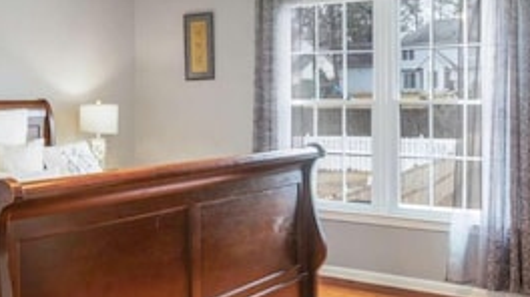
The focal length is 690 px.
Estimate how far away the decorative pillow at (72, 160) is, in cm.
416.4
